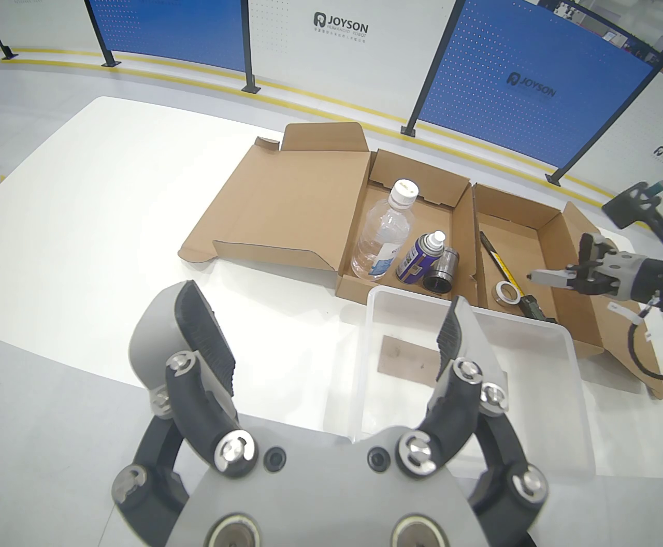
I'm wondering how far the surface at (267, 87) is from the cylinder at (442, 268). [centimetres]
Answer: 267.4 cm
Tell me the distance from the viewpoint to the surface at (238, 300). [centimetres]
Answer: 39.0 cm
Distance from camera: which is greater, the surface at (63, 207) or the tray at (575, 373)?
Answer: the surface at (63, 207)
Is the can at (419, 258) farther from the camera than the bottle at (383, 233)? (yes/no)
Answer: yes
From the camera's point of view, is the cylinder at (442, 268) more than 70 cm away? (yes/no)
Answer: no
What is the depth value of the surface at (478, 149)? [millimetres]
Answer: 2202 mm
